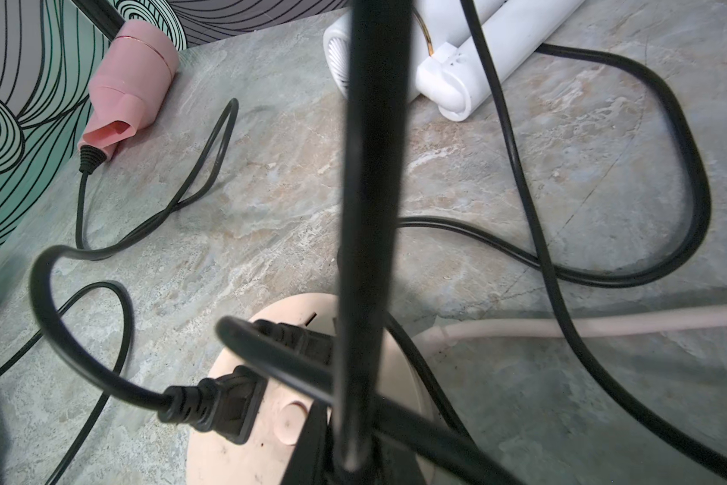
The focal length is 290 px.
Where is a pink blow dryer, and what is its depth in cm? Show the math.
Location: (133, 85)
Edge pixels: (99, 149), (156, 27)
Span in pixels = √((156 - 99)² + (149 - 27)²) = 135 px
Physical span ≈ 16.3 cm
Distance from the camera = focal length · physical span / span in pixels = 290 · 16.3 / 135 = 35.0 cm
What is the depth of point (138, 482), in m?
0.166
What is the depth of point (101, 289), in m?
0.257
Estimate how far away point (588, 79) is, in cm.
17.5
